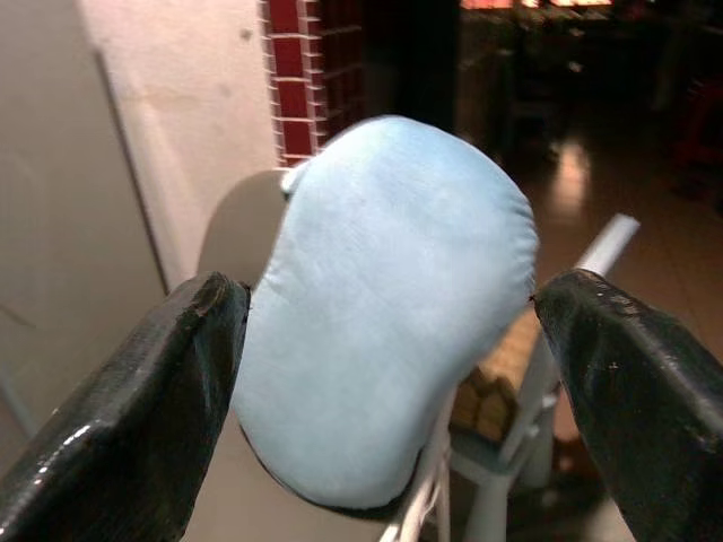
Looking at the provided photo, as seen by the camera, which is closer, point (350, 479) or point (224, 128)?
point (350, 479)

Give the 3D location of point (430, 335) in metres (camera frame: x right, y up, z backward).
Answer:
(0.071, -0.074, -0.466)

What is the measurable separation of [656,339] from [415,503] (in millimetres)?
613

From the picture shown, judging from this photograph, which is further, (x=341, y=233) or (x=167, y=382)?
(x=341, y=233)

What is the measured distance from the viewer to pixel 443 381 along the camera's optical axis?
495mm

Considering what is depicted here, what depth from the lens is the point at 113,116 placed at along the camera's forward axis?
2.637 ft

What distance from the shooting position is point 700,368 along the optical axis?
0.064 meters

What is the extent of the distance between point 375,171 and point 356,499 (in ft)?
1.297

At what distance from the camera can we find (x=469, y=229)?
1.536 feet

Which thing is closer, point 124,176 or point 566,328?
point 566,328

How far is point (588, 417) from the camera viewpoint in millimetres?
83

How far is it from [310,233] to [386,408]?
22.3cm

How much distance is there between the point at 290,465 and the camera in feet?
1.790

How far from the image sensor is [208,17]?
62.6cm

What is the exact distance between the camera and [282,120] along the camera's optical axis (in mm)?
676

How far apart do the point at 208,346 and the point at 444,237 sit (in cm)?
41.5

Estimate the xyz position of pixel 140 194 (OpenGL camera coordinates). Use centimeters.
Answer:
(-42.0, 13.1, -86.1)

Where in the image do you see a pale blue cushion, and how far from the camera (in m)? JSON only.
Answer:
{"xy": [390, 304], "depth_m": 0.487}
